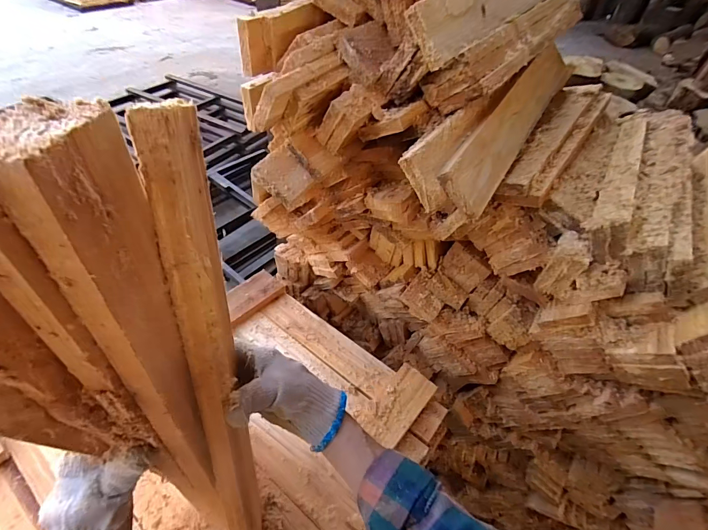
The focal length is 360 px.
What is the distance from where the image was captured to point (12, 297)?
170mm

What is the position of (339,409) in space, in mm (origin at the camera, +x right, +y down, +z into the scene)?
(-16, 152, 374)

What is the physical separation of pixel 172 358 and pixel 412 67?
1.448 ft

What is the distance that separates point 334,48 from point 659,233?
0.486 meters

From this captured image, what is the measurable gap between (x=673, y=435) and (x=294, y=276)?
73.9 centimetres

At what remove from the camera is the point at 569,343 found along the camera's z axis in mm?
548

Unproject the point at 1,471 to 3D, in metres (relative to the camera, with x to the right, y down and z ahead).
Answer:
(-0.499, 0.293, 0.483)

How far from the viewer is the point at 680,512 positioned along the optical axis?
27.12 inches

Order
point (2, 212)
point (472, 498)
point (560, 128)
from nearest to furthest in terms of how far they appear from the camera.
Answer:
point (2, 212) → point (560, 128) → point (472, 498)

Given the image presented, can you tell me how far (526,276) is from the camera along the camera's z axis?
595 millimetres

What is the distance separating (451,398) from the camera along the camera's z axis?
0.848m

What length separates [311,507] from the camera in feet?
1.606

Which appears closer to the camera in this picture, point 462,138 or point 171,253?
point 171,253

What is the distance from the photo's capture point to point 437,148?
0.457 m

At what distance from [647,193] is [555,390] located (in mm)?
340

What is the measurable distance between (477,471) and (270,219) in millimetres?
855

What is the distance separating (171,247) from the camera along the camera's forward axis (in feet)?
0.784

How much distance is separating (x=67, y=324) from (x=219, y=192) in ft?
8.883

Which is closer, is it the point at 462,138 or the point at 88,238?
the point at 88,238

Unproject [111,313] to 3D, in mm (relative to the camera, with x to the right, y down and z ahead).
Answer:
(-133, 27, 192)

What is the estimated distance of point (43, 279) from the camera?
0.171 meters

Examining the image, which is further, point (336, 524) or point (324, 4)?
point (324, 4)

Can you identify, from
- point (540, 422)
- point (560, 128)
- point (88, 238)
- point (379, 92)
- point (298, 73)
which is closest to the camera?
point (88, 238)
